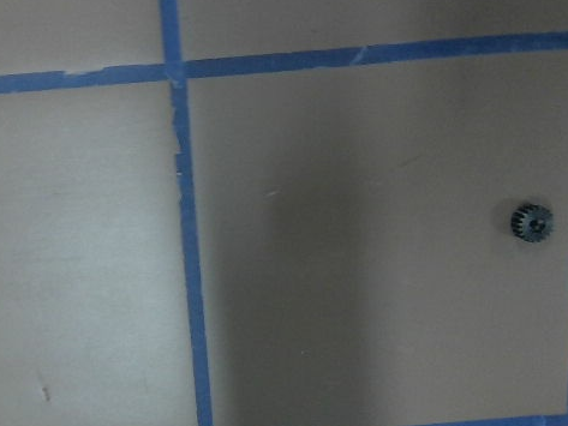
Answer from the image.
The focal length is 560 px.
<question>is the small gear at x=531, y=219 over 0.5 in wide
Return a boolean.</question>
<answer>true</answer>
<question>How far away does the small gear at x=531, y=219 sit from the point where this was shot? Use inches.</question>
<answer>13.1 in</answer>
